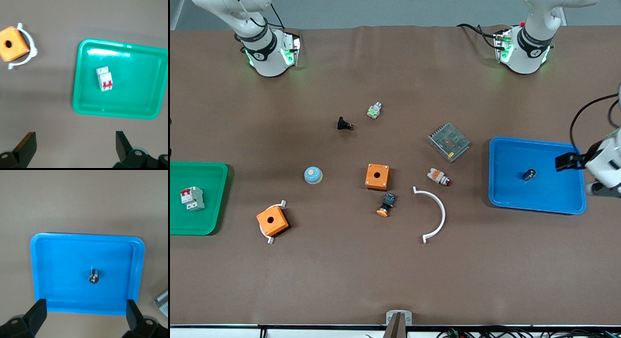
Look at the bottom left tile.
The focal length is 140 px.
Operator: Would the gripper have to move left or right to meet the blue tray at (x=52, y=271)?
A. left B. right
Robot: A.
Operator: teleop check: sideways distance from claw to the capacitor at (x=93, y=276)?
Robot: 7 millimetres to the right
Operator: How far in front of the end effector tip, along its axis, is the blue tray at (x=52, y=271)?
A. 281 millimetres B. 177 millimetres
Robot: A.
